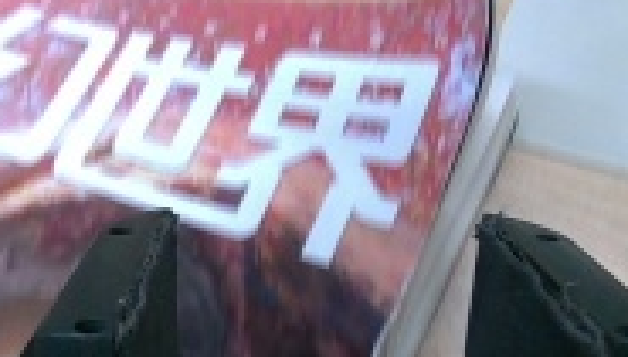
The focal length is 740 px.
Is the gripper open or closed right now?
The gripper is open.
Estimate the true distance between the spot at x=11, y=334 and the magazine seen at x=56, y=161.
44mm
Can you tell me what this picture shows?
A close, slightly blurry view of a reddish printed cover with large white characters, lying on a light wood-toned surface between two dark gripper fingers.
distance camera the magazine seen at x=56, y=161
176mm
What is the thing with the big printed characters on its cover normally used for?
Reading
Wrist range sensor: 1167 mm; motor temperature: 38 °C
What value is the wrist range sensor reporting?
The wrist range sensor reads 1167 mm.
